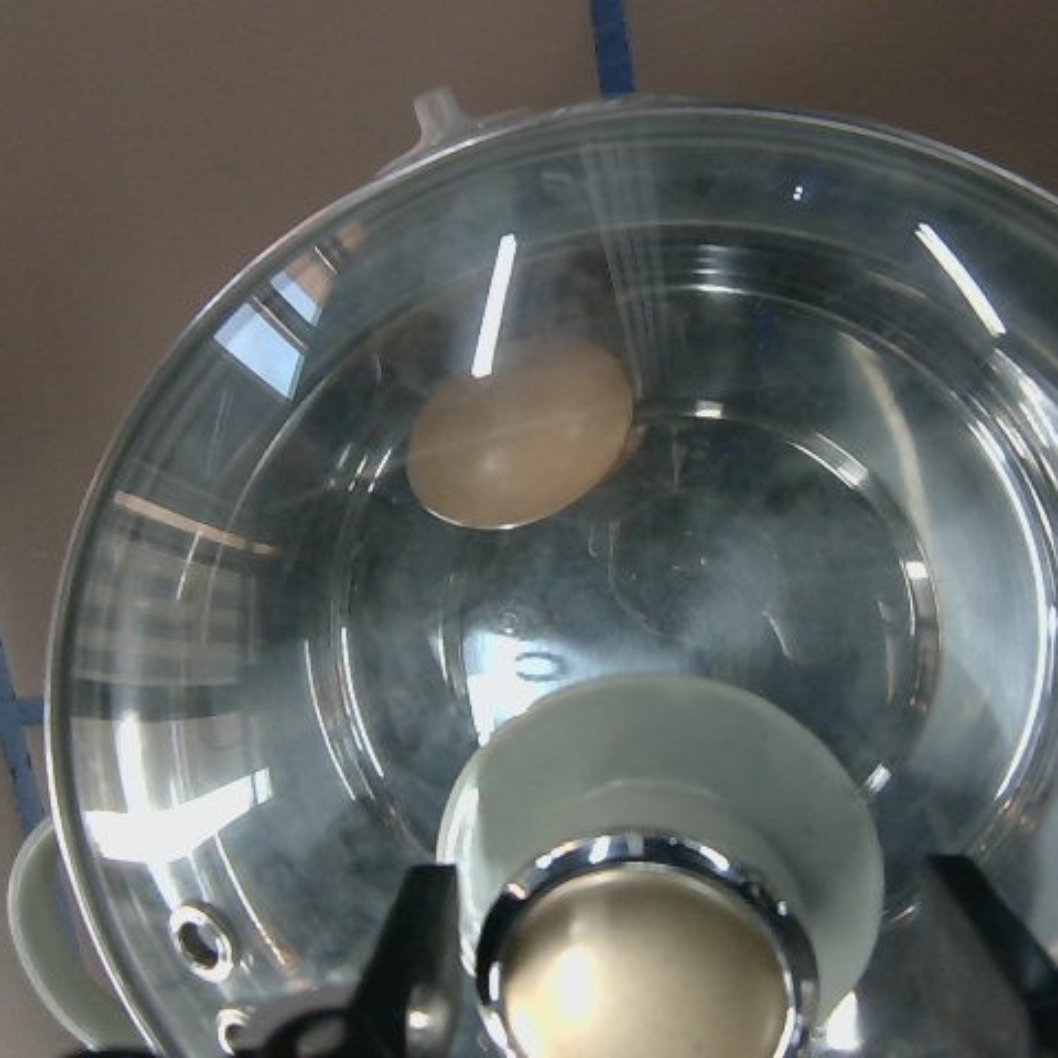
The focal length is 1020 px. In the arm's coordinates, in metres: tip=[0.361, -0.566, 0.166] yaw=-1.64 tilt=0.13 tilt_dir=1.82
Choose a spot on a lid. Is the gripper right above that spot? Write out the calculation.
Lid: pixel (792, 408)
Spot straight below the gripper: (686, 905)
Gap right in the picture ≈ 0.022 m
Gap up in the picture ≈ 0.076 m
Picture right, in the arm's axes = (cos(yaw), sin(yaw)) = (cos(-1.64), sin(-1.64)) = (-0.069, -0.998)
Picture up, in the arm's axes = (-sin(yaw), cos(yaw)) = (0.998, -0.069)
Move = gap right × picture right + gap up × picture up = 0.022 × (-0.069, -0.998) + 0.076 × (0.998, -0.069) = (0.074, -0.027) m
New position = tip + move = (0.361, -0.566) + (0.074, -0.027) = (0.435, -0.593) m
Distance to move = √(0.074² + (-0.027)²) = 0.079 m
Lined up (within 0.02 m)? 0.079 ≥ 0.02, so no
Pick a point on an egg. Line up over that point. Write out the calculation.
Egg: pixel (512, 441)
Spot straight below the gripper: (686, 905)
Gap right in the picture ≈ -0.046 m
Gap up in the picture ≈ 0.069 m
Picture right, in the arm's axes = (cos(yaw), sin(yaw)) = (cos(-1.64), sin(-1.64)) = (-0.069, -0.998)
Picture up, in the arm's axes = (-sin(yaw), cos(yaw)) = (0.998, -0.069)
Move = gap right × picture right + gap up × picture up = -0.046 × (-0.069, -0.998) + 0.069 × (0.998, -0.069) = (0.072, 0.041) m
New position = tip + move = (0.361, -0.566) + (0.072, 0.041) = (0.433, -0.525) m
Distance to move = √(0.072² + 0.041²) = 0.083 m
Lined up before moving (within 0.02 m)? 0.083 ≥ 0.02, so no
